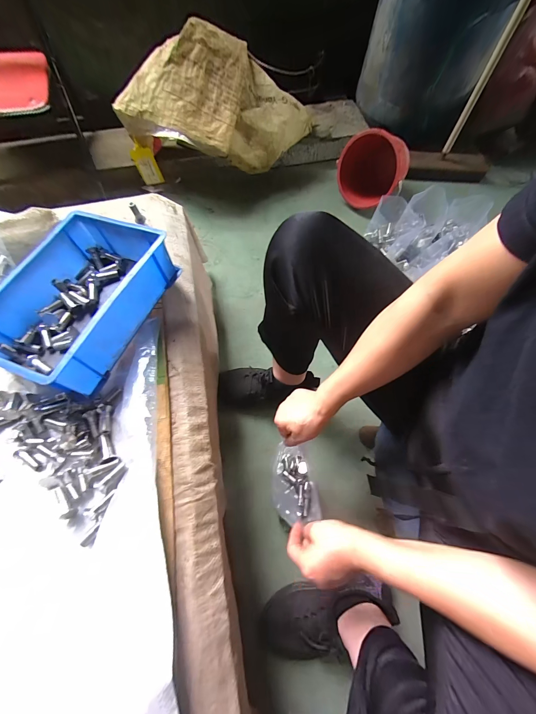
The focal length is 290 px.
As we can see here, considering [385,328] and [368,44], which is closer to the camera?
[385,328]

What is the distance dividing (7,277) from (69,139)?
0.706m

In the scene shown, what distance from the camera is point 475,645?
267 mm

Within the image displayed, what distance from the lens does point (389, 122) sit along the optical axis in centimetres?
102.3

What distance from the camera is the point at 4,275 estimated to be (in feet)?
1.298

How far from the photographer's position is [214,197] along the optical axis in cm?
95.2

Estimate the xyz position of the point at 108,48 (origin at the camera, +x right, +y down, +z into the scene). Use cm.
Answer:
(-52.4, -101.8, 94.3)

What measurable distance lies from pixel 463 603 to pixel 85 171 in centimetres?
119.5

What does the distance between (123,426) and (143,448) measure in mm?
39

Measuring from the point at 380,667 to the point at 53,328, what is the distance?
0.604 metres

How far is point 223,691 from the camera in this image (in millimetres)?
288

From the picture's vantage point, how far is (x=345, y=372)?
0.374 m

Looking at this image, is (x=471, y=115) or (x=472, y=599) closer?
(x=472, y=599)

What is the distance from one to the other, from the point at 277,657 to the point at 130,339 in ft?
2.074

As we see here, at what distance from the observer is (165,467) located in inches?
13.89

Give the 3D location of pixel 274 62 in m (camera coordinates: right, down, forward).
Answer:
(0.020, -0.853, 0.830)

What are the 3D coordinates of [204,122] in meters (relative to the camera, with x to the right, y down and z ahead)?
(-0.161, -0.595, 0.728)

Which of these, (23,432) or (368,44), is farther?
(368,44)

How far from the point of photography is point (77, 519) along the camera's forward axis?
31.4cm

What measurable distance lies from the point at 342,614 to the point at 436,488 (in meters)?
0.296

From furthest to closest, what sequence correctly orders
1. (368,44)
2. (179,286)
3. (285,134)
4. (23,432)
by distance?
(368,44) > (285,134) > (179,286) > (23,432)

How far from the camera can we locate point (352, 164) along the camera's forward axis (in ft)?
2.920

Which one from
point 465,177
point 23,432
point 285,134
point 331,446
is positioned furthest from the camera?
point 465,177
